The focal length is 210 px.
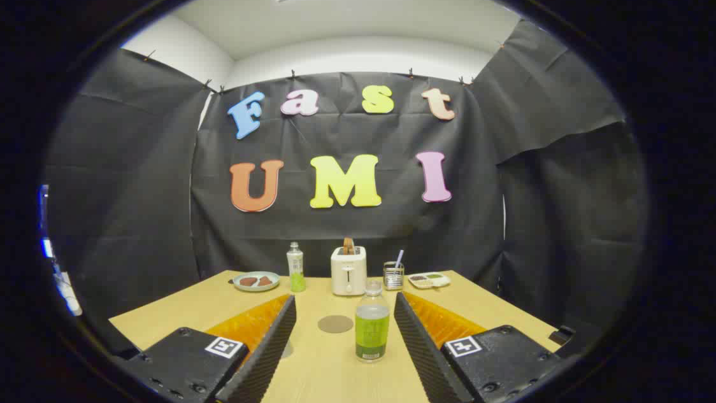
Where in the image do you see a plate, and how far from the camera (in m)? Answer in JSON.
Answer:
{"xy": [257, 281], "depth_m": 0.688}

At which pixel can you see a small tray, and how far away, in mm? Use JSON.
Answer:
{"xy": [429, 279], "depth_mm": 717}

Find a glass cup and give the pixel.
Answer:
(393, 276)

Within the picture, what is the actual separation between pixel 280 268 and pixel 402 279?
0.589 meters

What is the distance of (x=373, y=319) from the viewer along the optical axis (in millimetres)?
280

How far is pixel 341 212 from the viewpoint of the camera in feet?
3.216

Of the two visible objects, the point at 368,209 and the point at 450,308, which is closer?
the point at 450,308

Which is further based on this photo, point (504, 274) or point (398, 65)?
point (398, 65)

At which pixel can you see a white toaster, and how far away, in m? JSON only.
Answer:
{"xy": [349, 270], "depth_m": 0.656}

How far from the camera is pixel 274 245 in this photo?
92.9cm

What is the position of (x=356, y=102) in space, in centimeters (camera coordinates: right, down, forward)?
(-0.1, -68.4, 109.4)

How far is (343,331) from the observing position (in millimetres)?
402

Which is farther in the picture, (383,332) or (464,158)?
(464,158)

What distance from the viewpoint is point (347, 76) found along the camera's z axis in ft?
3.691

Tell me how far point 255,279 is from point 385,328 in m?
0.650

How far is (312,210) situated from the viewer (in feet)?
3.195

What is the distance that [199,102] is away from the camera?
92.3 cm

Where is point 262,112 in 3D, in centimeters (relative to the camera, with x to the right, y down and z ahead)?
(-57.8, -64.4, 105.2)

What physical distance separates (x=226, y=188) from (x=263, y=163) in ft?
0.864

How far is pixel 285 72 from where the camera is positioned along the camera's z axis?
3.658ft

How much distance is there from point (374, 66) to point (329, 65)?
1.055 ft

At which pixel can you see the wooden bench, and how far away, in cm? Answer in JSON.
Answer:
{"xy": [189, 307], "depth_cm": 37.3}

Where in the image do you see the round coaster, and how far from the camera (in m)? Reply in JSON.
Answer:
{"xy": [336, 323], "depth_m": 0.442}
